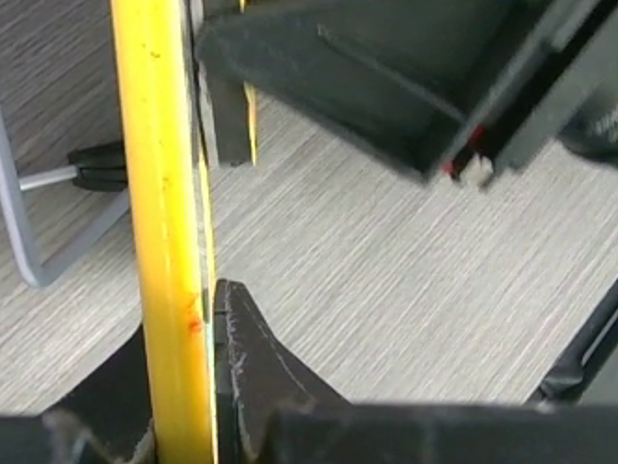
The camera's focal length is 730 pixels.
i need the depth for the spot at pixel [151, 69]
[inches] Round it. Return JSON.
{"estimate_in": 3}
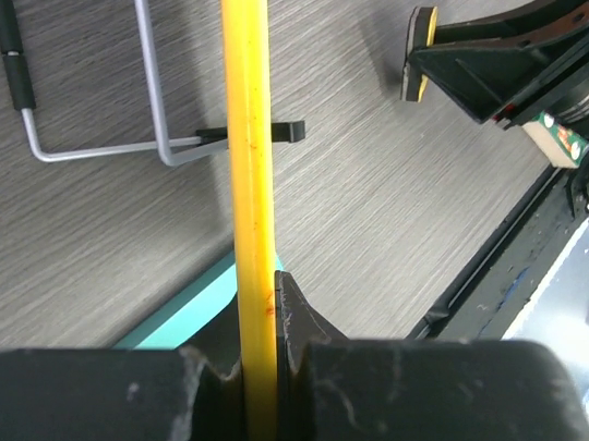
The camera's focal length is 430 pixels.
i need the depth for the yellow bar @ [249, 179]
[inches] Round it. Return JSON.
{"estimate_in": 3}
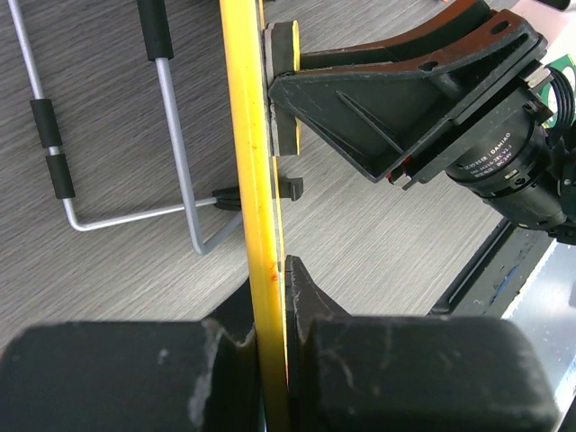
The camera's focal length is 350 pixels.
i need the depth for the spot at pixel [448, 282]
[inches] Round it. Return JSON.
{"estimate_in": 19}
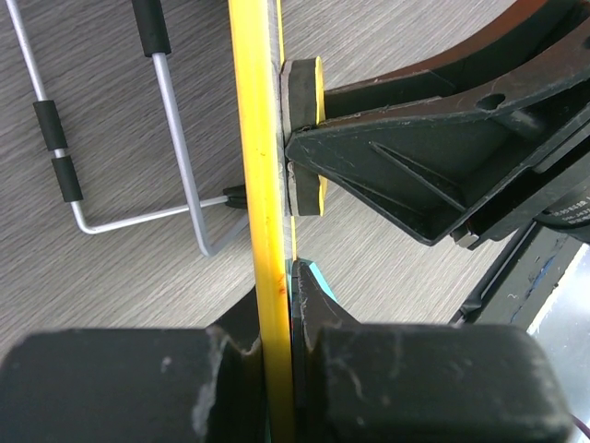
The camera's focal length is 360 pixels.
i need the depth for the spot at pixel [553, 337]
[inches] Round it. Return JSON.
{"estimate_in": 23}
